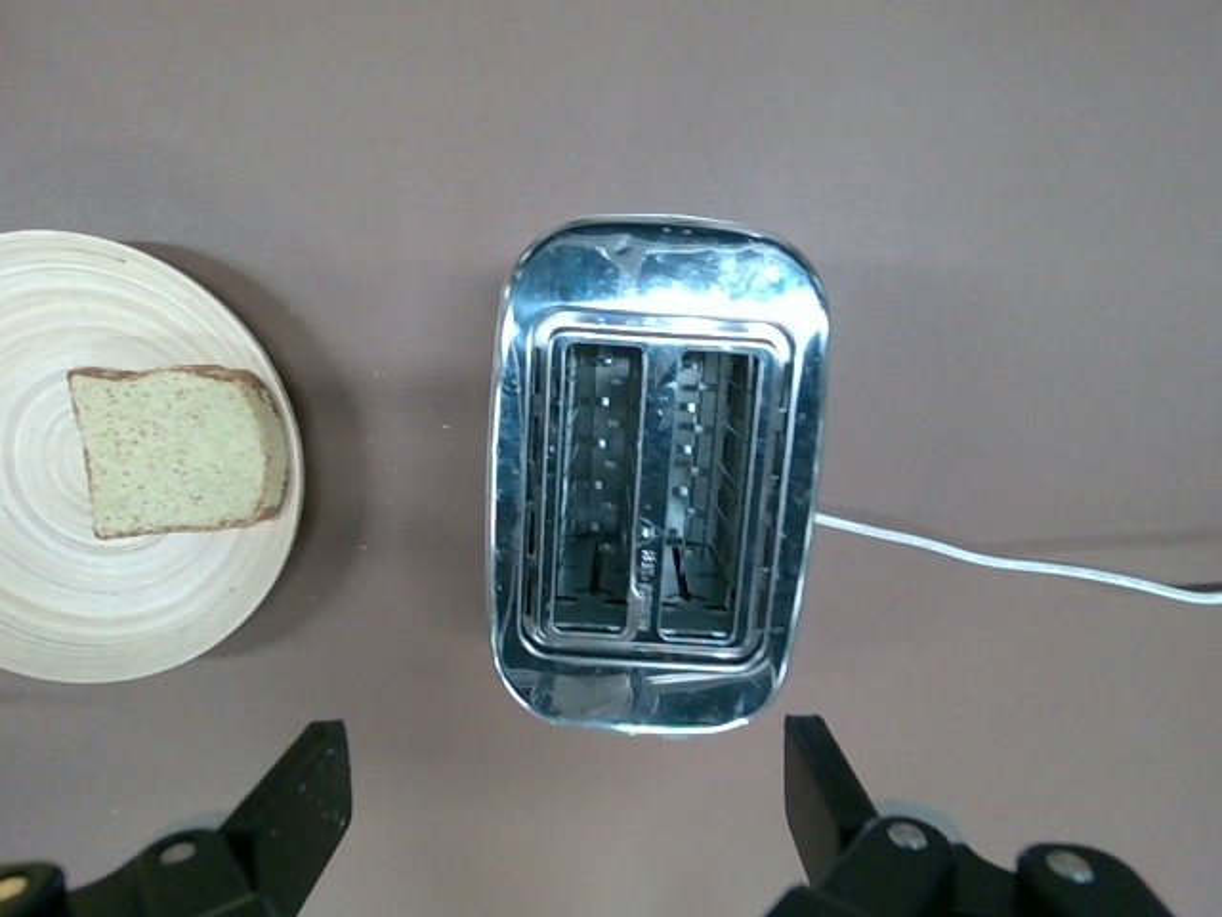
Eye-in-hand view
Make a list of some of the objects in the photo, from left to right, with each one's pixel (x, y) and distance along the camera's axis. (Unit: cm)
white plate: [75, 606], 53.1 cm
bread slice: [193, 447], 48.0 cm
silver toaster: [655, 442], 34.1 cm

